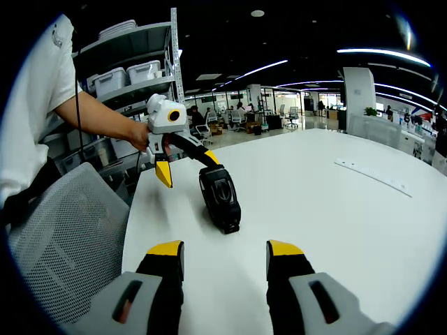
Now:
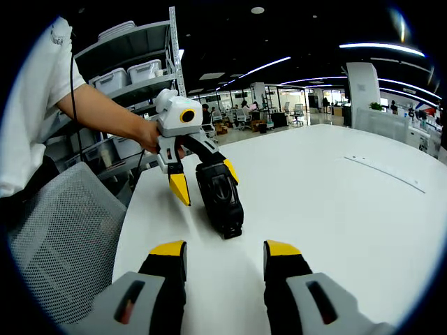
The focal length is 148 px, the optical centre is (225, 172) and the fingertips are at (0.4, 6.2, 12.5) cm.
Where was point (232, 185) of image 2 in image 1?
[232, 187]
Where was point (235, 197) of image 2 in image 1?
[234, 198]
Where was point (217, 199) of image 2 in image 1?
[219, 199]
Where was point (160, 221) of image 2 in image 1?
[164, 220]
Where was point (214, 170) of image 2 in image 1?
[216, 174]
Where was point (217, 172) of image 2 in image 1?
[219, 176]
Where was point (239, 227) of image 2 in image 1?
[237, 224]
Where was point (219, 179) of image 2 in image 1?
[221, 183]
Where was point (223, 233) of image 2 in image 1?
[223, 229]
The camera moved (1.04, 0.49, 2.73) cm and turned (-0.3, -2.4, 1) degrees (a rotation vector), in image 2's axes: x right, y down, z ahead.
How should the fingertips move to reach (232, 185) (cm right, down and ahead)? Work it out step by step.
In image 1: (232, 187)
Lens distortion: small
Corrected for the turn = (232, 187) rotated by (0.3, 2.4, -1) degrees = (238, 186)
Parallax in x = 238 − 232 = 6 px, too small to triangulate
Estimated depth ≈ 18.6 cm
Right of the camera = (x − centre x) × depth / focal length = (232 − 225) × 18.6 / 148 = 0.9 cm
Down from the camera = (y − centre y) × depth / focal length = (185 − 172) × 18.6 / 148 = 1.6 cm
Offset = (right, down, depth) − fingertips = (0.9, 1.6, 18.6) − (0.4, 6.2, 12.5) = (0.5, -4.6, 6.1) cm
Would the fingertips close on that exact spot? no
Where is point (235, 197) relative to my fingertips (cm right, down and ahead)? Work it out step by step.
In image 1: (234, 198)
Lens distortion: small
Corrected for the turn = (234, 198) rotated by (0.3, 2.4, -1) degrees = (241, 197)
Parallax in x = 241 − 235 = 6 px, too small to triangulate
Estimated depth ≈ 18.7 cm
Right of the camera = (x − centre x) × depth / focal length = (235 − 225) × 18.7 / 148 = 1.3 cm
Down from the camera = (y − centre y) × depth / focal length = (197 − 172) × 18.7 / 148 = 3.2 cm
Offset = (right, down, depth) − fingertips = (1.3, 3.2, 18.7) − (0.4, 6.2, 12.5) = (0.9, -3.0, 6.2) cm
Would the fingertips close on that exact spot? no
